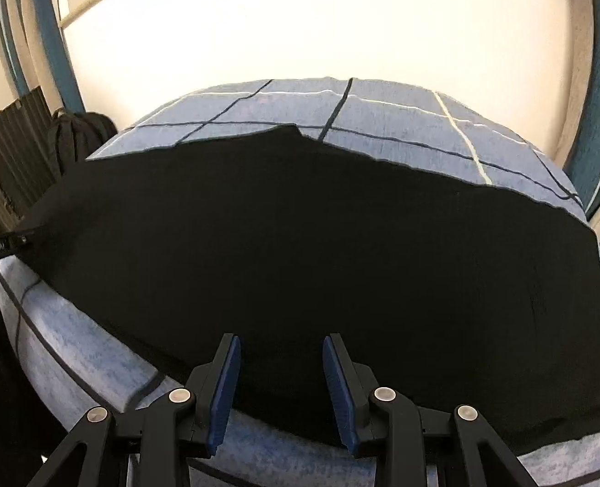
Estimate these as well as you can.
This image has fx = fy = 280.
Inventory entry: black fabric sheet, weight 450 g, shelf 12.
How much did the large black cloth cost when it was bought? The photo can't show what the cloth cost, so I can't tell.
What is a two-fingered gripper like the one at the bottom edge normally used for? It is normally used for grasping and moving objects.
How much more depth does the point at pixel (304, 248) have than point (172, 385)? 4 cm
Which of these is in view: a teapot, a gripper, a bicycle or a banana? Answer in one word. Gripper
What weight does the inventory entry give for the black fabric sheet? 450 g
